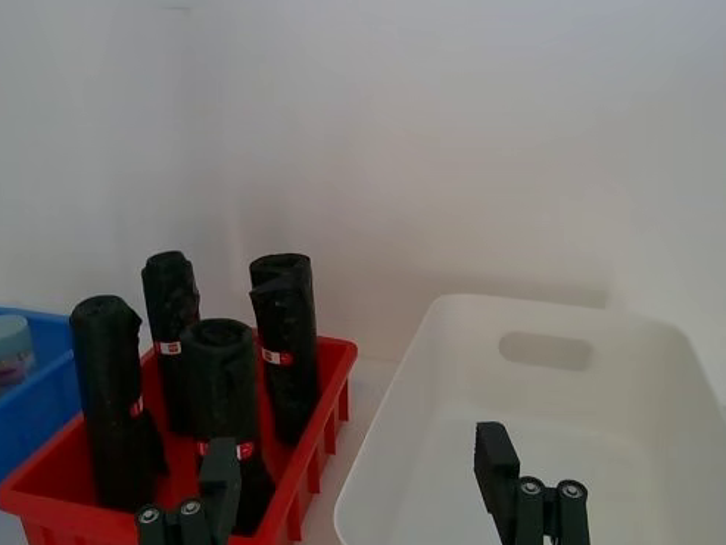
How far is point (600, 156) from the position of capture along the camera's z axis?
494mm

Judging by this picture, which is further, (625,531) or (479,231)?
(479,231)

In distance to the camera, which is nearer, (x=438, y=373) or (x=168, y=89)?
(x=438, y=373)

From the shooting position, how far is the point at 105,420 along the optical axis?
1.231 feet

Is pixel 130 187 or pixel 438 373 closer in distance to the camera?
pixel 438 373

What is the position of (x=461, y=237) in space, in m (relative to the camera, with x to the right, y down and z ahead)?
(0.093, -0.033, 0.554)

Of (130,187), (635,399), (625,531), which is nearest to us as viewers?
(625,531)

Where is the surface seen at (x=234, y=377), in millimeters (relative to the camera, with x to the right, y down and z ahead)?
(-73, 60, 328)

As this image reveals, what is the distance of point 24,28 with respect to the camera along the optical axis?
57.8 centimetres

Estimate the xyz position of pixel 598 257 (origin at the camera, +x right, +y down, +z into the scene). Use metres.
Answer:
(0.211, -0.014, 0.526)

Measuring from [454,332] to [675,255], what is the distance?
203 millimetres

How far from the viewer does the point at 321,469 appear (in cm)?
45.8

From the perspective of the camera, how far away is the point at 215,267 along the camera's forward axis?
2.084 ft

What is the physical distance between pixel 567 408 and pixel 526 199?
0.609 ft

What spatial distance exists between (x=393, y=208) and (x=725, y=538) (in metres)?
0.358

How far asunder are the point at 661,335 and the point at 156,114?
1.656 ft

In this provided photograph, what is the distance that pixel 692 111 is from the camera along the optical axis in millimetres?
463

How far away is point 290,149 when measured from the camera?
1.846ft

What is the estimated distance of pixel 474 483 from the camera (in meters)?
0.446

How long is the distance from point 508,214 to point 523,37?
0.151 m

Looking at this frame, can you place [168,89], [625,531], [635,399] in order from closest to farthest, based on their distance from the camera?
[625,531]
[635,399]
[168,89]

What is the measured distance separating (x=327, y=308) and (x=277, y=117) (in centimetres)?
20.5

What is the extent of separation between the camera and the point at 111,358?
14.26 inches
